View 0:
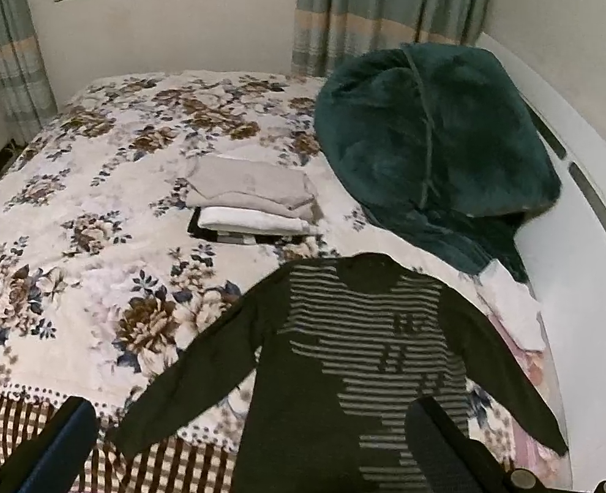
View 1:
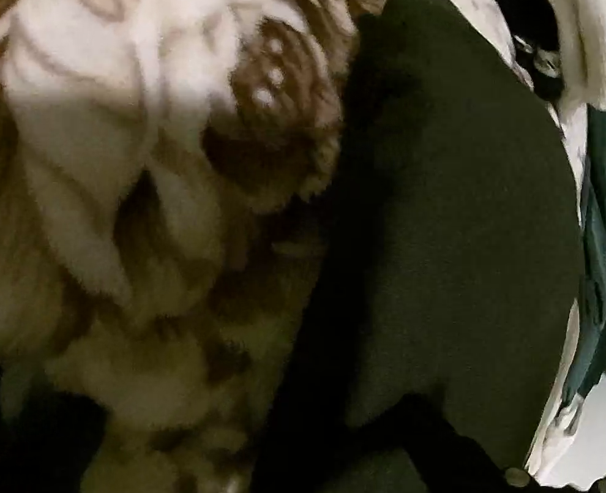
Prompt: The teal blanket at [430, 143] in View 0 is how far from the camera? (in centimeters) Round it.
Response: Somewhere near 107 cm.

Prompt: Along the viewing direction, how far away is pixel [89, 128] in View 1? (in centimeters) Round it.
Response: Maybe 7 cm.

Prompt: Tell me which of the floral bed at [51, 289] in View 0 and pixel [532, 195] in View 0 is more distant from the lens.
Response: It's pixel [532, 195] in View 0.

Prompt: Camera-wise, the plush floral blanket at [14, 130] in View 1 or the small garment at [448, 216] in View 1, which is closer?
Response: That's the plush floral blanket.

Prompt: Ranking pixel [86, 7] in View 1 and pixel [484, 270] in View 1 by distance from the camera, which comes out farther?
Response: Pixel [484, 270] in View 1, by depth.

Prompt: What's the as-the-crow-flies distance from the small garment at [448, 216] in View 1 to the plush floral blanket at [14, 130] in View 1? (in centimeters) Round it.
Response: Just about 12 cm.

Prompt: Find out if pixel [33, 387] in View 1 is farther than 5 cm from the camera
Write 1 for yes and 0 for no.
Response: 1

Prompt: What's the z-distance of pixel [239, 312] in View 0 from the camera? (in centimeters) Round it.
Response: Pixel [239, 312] in View 0 sits about 81 cm away.

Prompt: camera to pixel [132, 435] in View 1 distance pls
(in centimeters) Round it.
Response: The camera is 8 cm from pixel [132, 435] in View 1.

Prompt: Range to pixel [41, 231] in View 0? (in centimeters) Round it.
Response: Approximately 90 cm.

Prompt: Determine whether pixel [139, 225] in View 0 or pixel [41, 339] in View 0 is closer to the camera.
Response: It's pixel [41, 339] in View 0.

